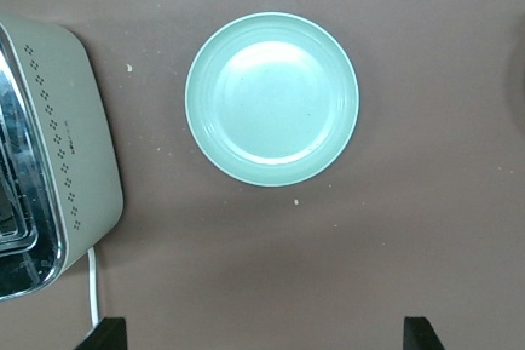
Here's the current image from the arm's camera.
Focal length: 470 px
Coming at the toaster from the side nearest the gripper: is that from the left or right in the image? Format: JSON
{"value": "right"}
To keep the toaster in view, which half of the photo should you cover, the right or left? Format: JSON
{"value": "right"}
